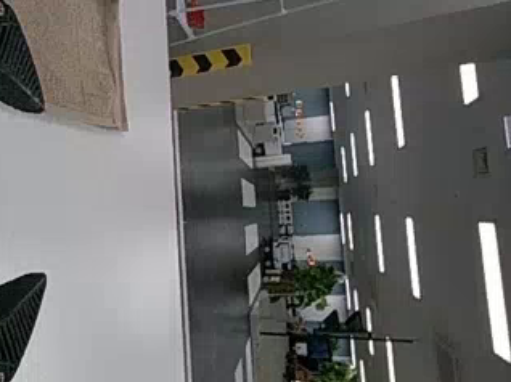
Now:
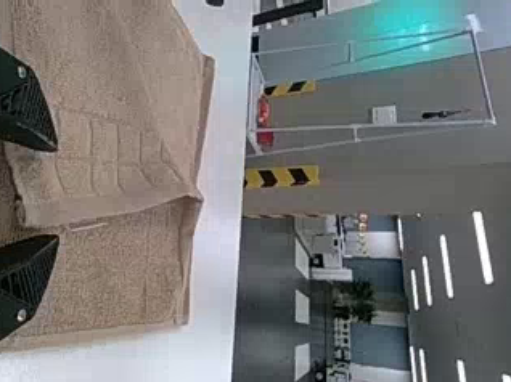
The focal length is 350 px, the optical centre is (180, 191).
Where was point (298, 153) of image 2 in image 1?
[229, 32]
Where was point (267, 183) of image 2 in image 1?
[202, 68]
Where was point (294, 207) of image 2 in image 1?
[232, 94]
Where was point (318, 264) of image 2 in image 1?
[261, 152]
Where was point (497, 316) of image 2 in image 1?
[405, 173]
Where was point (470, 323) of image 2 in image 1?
[385, 183]
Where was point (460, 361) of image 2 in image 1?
[377, 216]
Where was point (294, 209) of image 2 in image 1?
[232, 96]
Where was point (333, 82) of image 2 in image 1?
out of view
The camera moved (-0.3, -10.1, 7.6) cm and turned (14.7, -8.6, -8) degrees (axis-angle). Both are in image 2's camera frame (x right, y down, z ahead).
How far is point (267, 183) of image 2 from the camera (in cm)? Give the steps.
Same point in image 1: (202, 68)
Lens distortion: small
Without the rotation = (202, 68) rotated by (-14.7, 8.6, 8) degrees = (264, 168)
Shift in y = 168 - 183 = -15 px
Pixels from centre = 168 - 191 = -23 px
Depth = (focal length × move down - pixels from centre × move ahead) / shift = (350 × (-10.1) - (-23) × 7.6) / (-15) = (-3535 - (-174.8)) / (-15) = -3360.2 / (-15) = 224.0 cm
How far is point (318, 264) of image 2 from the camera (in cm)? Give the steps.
Same point in image 1: (261, 152)
Lens distortion: small
Without the rotation = (261, 152) rotated by (-14.7, 8.6, 8) degrees = (318, 259)
Shift in y = 259 - 264 = -5 px, too small to triangulate
Depth ≈ 857.9 cm
